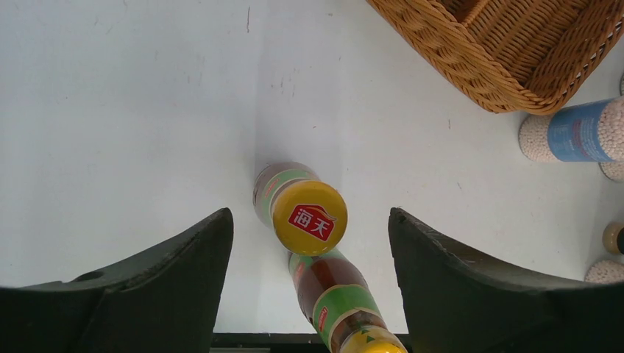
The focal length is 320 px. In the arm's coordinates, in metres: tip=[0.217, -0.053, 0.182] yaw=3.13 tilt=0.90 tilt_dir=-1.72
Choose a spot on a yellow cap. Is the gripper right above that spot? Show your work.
Yellow cap: at (309, 217)
Spot straight below the gripper: (310, 215)
Error right in the image ≈ -0.003 m
Error up in the image ≈ 0.001 m
Image right, in the arm's axes = (cos(yaw), sin(yaw)) = (cos(3.13), sin(3.13)) = (-1.000, 0.012)
Image up, in the arm's axes = (-sin(yaw), cos(yaw)) = (-0.012, -1.000)
Move = error right × image right + error up × image up = -0.003 × (-1.000, 0.012) + 0.001 × (-0.012, -1.000) = (0.003, -0.001) m
Target = tip + move = (0.217, -0.053) + (0.003, -0.001) = (0.220, -0.054) m
Length of the move = √(0.003² + (-0.001)²) = 0.003 m
Lined up (within 0.02 m)? 0.003 < 0.02, so yes
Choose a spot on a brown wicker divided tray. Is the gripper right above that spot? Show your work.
Brown wicker divided tray: at (508, 88)
Spot straight below the gripper: (310, 215)
Error right in the image ≈ 0.206 m
Error up in the image ≈ 0.100 m
Image right, in the arm's axes = (cos(yaw), sin(yaw)) = (cos(3.13), sin(3.13)) = (-1.000, 0.012)
Image up, in the arm's axes = (-sin(yaw), cos(yaw)) = (-0.012, -1.000)
Move = error right × image right + error up × image up = 0.206 × (-1.000, 0.012) + 0.100 × (-0.012, -1.000) = (-0.207, -0.098) m
Target = tip + move = (0.217, -0.053) + (-0.207, -0.098) = (0.010, -0.151) m
Length of the move = √((-0.207)² + (-0.098)²) = 0.229 m
Lined up (within 0.02 m)? 0.229 ≥ 0.02, so no
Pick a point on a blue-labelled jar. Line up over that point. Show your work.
Blue-labelled jar: at (574, 133)
Spot straight below the gripper: (310, 215)
Error right in the image ≈ 0.274 m
Error up in the image ≈ 0.059 m
Image right, in the arm's axes = (cos(yaw), sin(yaw)) = (cos(3.13), sin(3.13)) = (-1.000, 0.012)
Image up, in the arm's axes = (-sin(yaw), cos(yaw)) = (-0.012, -1.000)
Move = error right × image right + error up × image up = 0.274 × (-1.000, 0.012) + 0.059 × (-0.012, -1.000) = (-0.275, -0.056) m
Target = tip + move = (0.217, -0.053) + (-0.275, -0.056) = (-0.058, -0.109) m
Length of the move = √((-0.275)² + (-0.056)²) = 0.281 m
Already lined up (within 0.02 m)? 0.281 ≥ 0.02, so no
